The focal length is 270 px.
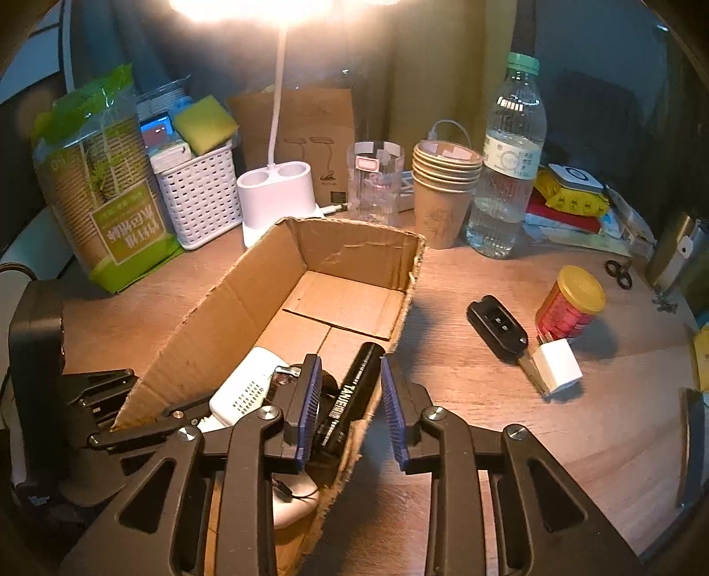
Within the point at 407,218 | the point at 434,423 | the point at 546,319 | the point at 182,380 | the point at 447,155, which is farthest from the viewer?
the point at 407,218

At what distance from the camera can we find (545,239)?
0.319 meters

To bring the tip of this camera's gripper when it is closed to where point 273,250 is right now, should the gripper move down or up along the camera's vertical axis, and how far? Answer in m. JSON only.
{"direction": "up", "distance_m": 0.070}

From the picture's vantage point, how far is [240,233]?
13.08 inches

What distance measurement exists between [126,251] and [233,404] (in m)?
0.251

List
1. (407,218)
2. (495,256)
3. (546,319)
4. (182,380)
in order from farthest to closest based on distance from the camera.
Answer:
(407,218) → (495,256) → (546,319) → (182,380)

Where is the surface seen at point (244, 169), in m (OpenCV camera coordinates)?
(-0.150, -0.170, 0.339)

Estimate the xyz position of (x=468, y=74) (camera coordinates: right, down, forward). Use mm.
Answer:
(170, -312, 277)

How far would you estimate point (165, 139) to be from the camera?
235mm

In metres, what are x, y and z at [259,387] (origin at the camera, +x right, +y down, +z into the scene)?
(-0.055, 0.059, 0.152)

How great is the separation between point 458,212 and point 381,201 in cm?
8.3

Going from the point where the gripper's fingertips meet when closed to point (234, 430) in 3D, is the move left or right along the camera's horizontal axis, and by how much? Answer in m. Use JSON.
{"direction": "left", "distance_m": 0.034}

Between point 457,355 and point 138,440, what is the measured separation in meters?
0.234

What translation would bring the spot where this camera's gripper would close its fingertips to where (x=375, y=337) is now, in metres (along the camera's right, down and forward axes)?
(0.019, 0.003, 0.093)

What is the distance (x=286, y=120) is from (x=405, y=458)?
13.40 inches

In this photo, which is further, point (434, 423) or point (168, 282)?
point (168, 282)

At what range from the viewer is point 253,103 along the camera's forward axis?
0.251 meters

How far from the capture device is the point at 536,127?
0.178 meters

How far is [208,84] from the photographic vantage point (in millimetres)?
319

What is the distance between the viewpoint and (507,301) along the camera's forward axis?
24.9 cm

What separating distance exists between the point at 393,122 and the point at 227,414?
0.432 metres

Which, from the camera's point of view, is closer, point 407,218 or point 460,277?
point 460,277

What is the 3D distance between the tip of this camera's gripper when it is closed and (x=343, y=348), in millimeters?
88

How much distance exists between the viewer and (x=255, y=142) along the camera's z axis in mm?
303

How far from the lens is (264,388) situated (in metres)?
0.152

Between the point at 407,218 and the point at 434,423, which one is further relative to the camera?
the point at 407,218

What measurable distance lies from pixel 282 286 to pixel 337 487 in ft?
0.613
